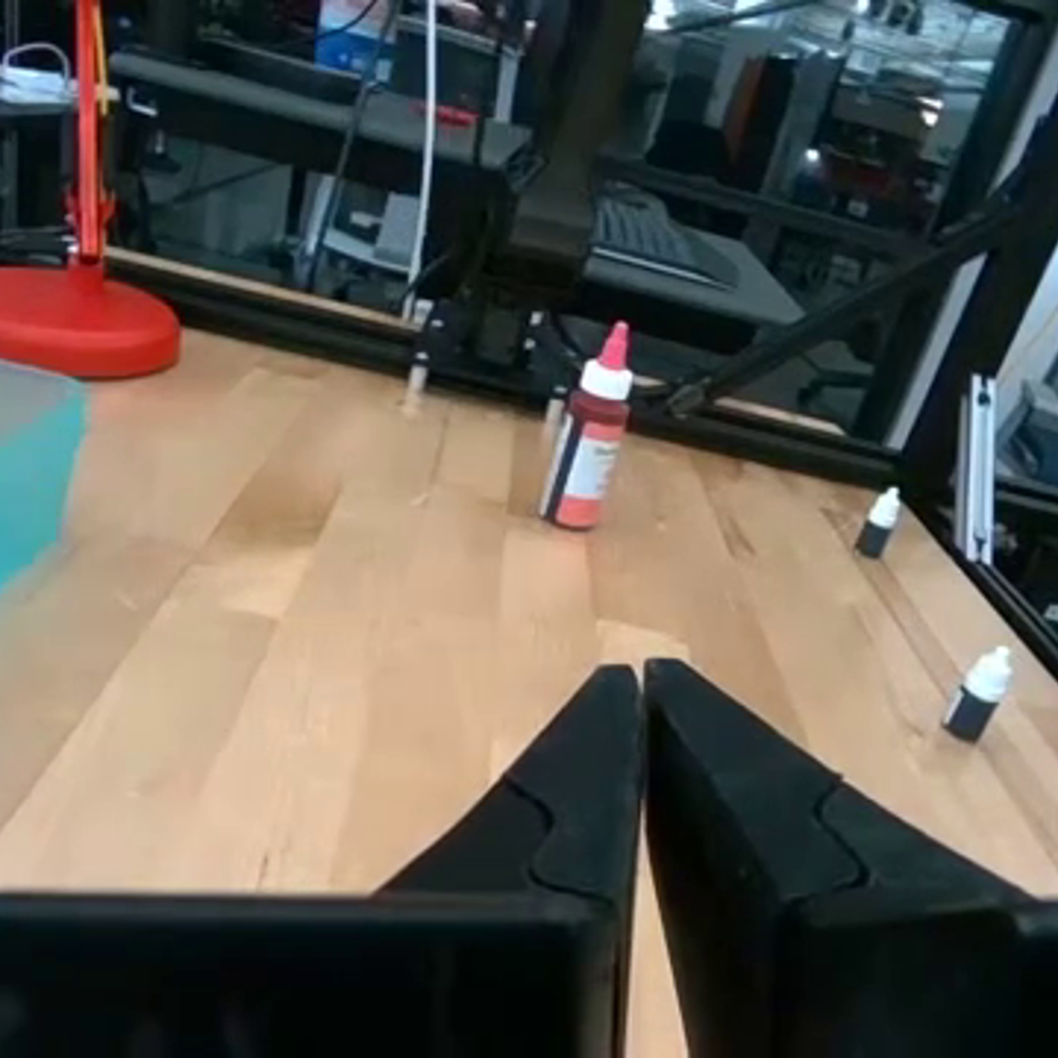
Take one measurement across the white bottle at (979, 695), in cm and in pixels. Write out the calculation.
Physical size ≈ 4.9 cm
Opposite edges: (956, 736), (1007, 647)
Size in pixels = √((1007 − 956)² + (736 − 647)²) = 103 px
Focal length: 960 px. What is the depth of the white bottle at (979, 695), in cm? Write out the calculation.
Depth = focal length × physical size / size in pixels = 960 × 4.9 / 103 = 45.7 cm
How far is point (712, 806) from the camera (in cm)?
7.4
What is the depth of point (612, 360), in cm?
52.6
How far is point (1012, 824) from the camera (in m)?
0.404
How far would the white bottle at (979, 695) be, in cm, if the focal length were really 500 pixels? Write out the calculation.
Depth = focal length × physical size / size in pixels = 500 × 4.9 / 103 = 23.8 cm
